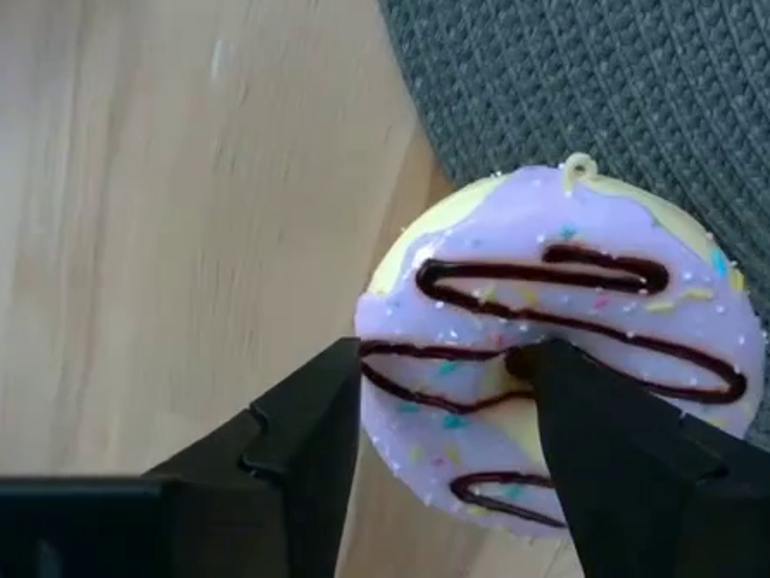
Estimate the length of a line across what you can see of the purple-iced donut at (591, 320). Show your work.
Physical size ≈ 7.3 cm
Edge pixels: (371, 442), (718, 247)
Size in the image = √((718 − 371)² + (442 − 247)²) = 398 px
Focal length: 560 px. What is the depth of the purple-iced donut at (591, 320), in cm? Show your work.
Depth = focal length × physical size / size in the image = 560 × 7.3 / 398 = 10.3 cm
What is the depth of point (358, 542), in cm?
17.0
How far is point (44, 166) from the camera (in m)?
0.140
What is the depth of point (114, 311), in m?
0.152
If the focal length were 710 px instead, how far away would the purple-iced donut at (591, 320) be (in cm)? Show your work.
Depth = focal length × physical size / size in the image = 710 × 7.3 / 398 = 13.0 cm
